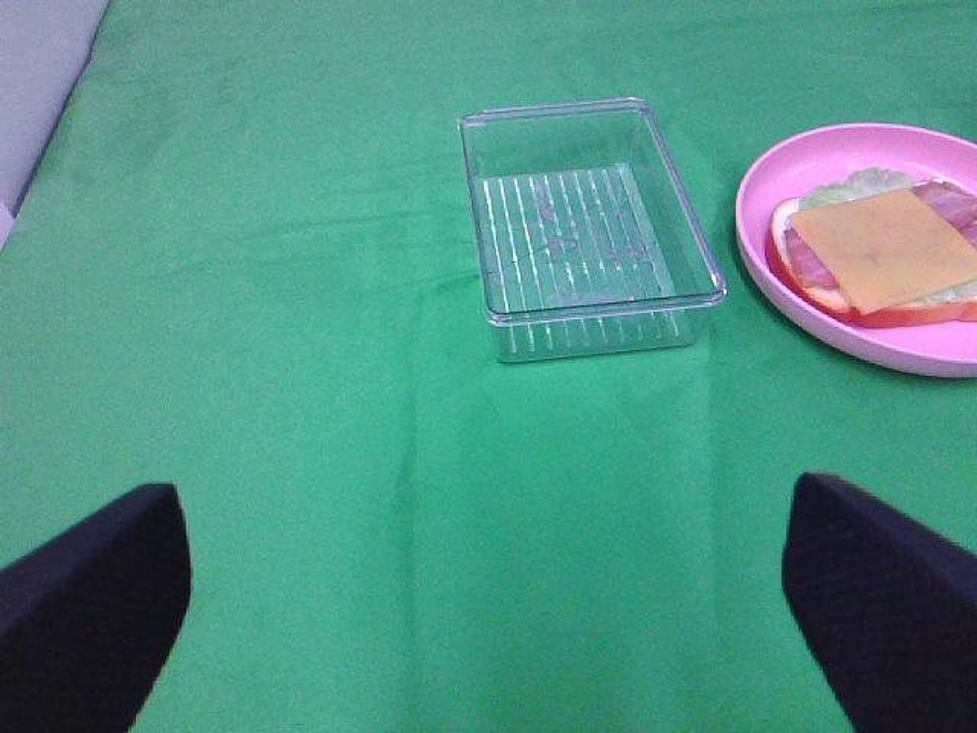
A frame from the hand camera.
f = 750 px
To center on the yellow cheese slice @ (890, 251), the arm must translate right.
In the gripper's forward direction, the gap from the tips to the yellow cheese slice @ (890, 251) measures 13 in.
